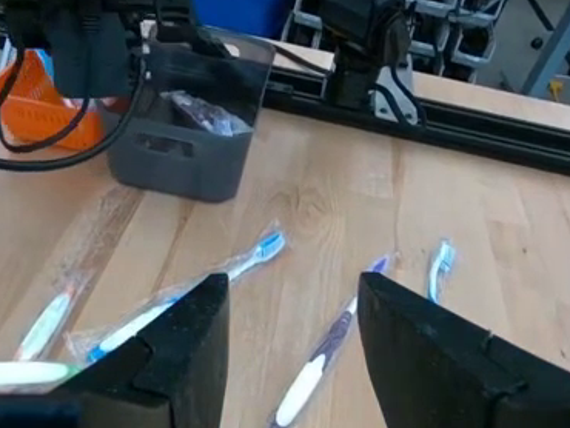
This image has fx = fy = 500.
Q: Exercise: find the lateral displacement from the fingertips to the grey bin seen at column 174, row 159.
A: Approximately 72 millimetres to the left.
Q: Is the orange basket seen at column 37, row 114 left or right of the robot hand?
A: left
Q: gripper pushed 270 millimetres where it points... still short of the orange basket seen at column 37, row 114? (Y/N)
A: Y
Q: What's the distance from the claw tips to the toothbrush seen at column 270, row 245?
A: About 310 millimetres straight-line.
